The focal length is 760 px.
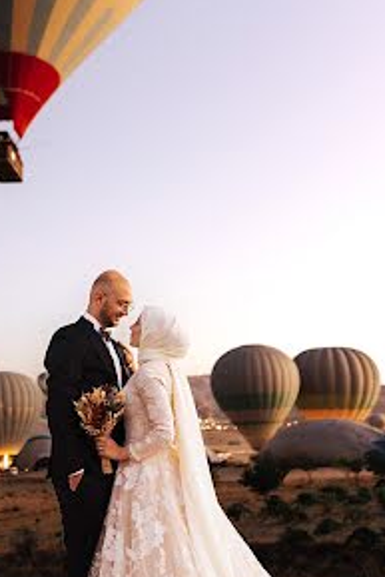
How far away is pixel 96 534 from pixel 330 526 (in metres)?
19.2

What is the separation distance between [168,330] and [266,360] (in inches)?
2231

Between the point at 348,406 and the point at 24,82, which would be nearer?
the point at 24,82

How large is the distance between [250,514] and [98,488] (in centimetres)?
2260

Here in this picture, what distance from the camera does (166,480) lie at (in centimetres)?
519

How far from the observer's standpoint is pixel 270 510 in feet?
88.4

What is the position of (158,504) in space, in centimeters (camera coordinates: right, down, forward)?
(-23, 146, 513)

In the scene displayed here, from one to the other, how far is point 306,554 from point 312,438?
22873 millimetres

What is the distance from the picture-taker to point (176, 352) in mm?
5312

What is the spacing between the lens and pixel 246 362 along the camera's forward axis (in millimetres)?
61387

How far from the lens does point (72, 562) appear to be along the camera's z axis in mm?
5356

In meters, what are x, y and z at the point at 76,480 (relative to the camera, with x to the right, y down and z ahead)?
(-0.80, 1.32, 5.19)

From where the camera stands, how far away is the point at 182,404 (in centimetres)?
531

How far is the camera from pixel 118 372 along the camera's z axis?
5.53 meters

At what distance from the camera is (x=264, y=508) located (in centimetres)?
2827

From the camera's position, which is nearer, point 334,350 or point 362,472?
point 362,472

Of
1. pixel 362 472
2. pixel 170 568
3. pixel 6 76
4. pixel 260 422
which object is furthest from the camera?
pixel 260 422

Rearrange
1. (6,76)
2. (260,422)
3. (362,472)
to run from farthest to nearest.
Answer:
(260,422) → (362,472) → (6,76)

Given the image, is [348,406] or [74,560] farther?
[348,406]

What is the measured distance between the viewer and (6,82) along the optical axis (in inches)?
677

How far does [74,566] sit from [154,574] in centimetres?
72

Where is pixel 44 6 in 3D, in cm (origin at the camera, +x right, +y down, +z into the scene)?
(-334, -633, 1707)

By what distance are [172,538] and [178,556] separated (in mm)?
119
